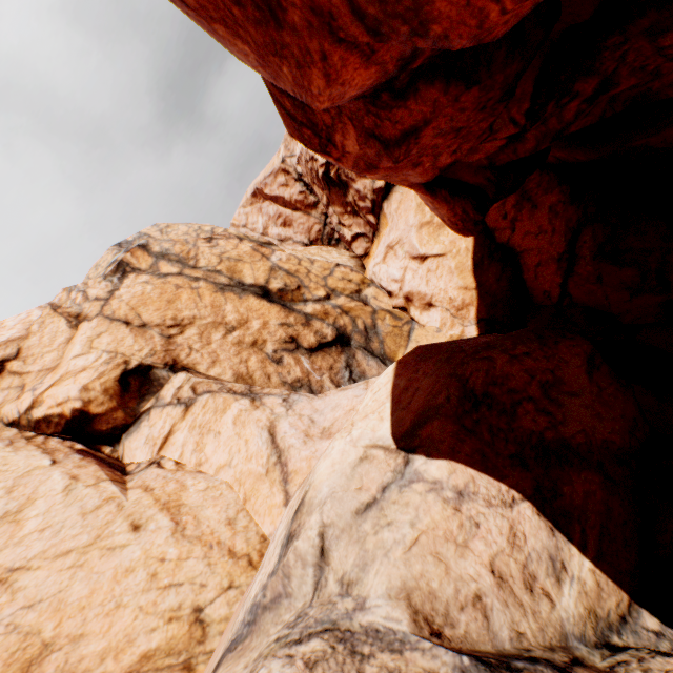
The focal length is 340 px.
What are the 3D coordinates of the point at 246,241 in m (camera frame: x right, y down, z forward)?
(-6.30, -6.67, 23.59)

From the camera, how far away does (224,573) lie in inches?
298

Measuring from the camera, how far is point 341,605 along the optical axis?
3.17 meters

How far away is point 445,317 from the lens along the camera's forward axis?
19.3 m

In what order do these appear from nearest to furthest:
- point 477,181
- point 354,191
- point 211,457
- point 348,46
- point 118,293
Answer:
point 348,46 → point 477,181 → point 211,457 → point 118,293 → point 354,191

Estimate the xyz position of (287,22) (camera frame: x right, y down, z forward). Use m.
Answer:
(-0.32, -2.07, 2.22)

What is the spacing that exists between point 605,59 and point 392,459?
6.09 m

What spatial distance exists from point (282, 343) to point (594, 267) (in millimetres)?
14818

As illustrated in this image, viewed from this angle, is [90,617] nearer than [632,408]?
No

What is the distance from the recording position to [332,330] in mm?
19672

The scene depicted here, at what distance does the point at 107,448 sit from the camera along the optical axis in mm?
14195

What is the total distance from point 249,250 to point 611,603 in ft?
71.5

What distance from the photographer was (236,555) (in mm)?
8008

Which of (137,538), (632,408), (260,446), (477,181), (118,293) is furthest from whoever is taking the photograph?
(118,293)

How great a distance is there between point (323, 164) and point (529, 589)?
25.3 meters

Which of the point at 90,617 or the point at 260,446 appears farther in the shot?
the point at 260,446

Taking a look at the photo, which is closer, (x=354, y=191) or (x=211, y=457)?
(x=211, y=457)

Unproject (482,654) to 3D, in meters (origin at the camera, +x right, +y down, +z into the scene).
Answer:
(1.22, 2.67, 2.83)

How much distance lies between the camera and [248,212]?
4081 cm

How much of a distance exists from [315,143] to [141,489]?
398 inches

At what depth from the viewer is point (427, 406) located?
13.2 feet

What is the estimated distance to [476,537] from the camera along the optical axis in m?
3.34

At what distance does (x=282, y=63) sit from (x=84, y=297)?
19.3m
